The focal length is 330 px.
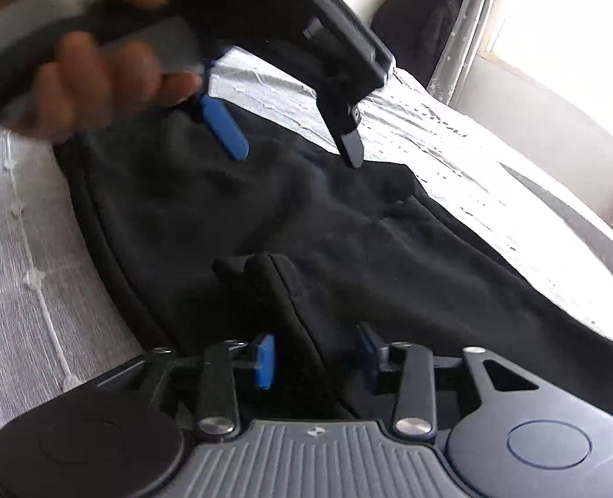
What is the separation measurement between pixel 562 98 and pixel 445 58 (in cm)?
88.0

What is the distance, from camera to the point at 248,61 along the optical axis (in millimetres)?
598

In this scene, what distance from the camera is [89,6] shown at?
2.99 inches

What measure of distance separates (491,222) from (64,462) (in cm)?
43.7

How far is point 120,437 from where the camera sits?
0.157 ft

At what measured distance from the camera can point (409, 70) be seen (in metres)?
1.894

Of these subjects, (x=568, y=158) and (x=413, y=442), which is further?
(x=568, y=158)

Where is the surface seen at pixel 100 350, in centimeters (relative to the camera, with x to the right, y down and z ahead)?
(-8.6, 4.2, 11.5)

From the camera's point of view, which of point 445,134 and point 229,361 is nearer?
point 229,361

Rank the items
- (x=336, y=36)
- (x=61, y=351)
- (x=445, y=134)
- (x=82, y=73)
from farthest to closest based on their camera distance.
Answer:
(x=445, y=134), (x=336, y=36), (x=61, y=351), (x=82, y=73)

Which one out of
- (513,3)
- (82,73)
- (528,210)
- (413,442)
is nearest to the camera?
(413,442)

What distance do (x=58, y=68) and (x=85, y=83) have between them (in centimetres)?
1.3

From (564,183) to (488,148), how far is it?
5.165 feet

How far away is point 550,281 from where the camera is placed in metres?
0.307

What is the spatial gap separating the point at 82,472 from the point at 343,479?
44mm

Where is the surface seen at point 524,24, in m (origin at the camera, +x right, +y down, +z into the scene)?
(1.565, -1.633, 1.610)

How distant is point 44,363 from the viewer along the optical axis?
96mm

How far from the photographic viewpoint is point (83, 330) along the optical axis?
0.118m

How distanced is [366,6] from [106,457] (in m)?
2.345

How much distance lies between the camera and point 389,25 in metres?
1.806

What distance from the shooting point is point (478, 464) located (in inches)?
1.67

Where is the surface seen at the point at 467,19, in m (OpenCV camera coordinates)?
(1.048, -1.509, 1.614)
